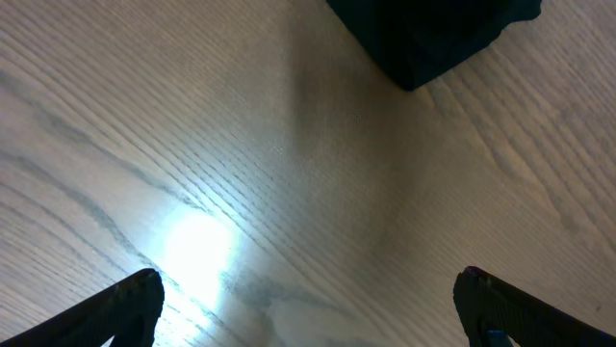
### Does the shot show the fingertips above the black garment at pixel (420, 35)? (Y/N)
N

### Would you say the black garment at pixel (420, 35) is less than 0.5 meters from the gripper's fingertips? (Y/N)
Y

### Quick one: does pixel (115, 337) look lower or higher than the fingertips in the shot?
lower

